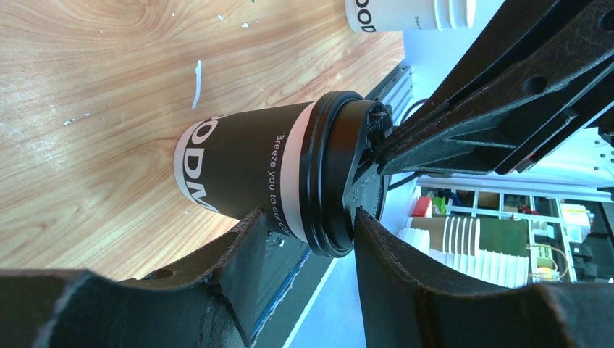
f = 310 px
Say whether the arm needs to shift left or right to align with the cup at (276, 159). left
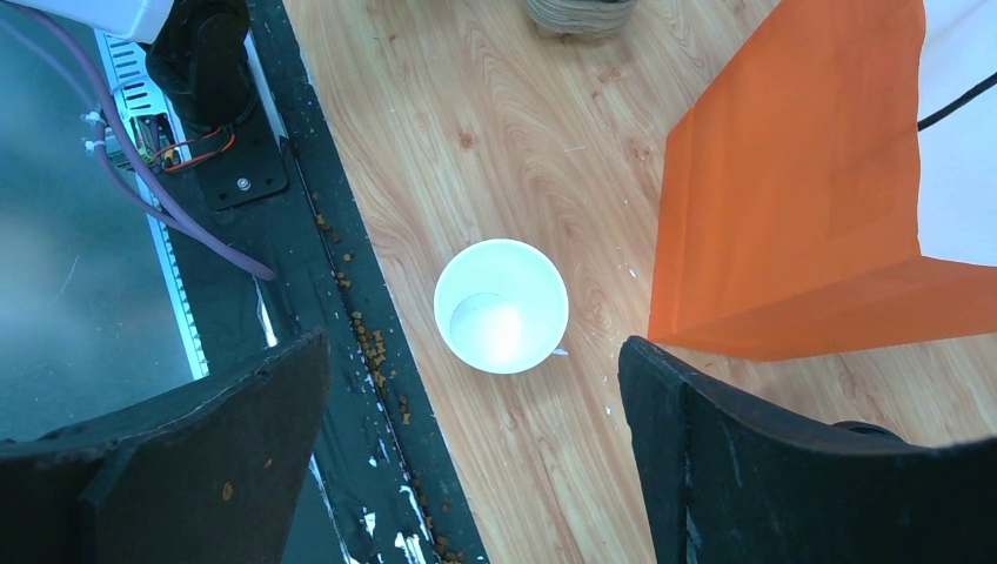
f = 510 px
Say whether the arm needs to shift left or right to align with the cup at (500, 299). right
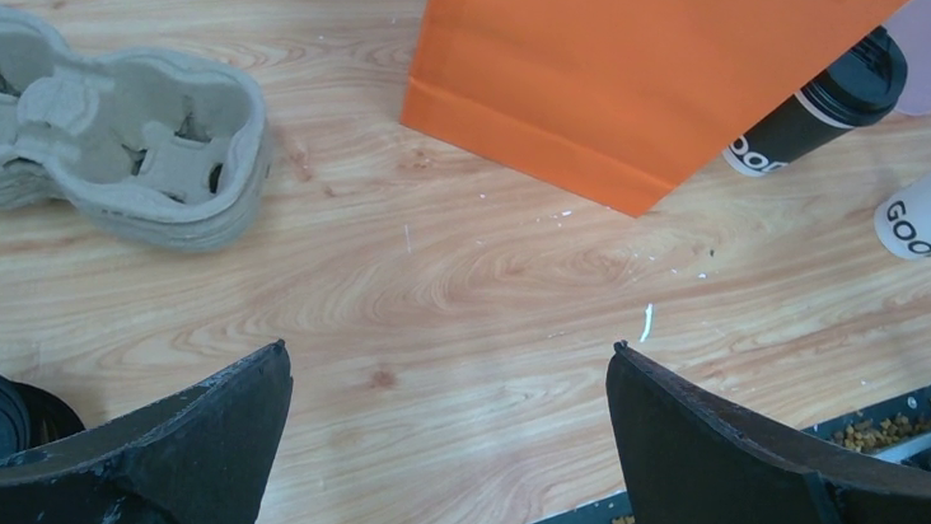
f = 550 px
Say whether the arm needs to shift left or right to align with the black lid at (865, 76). right
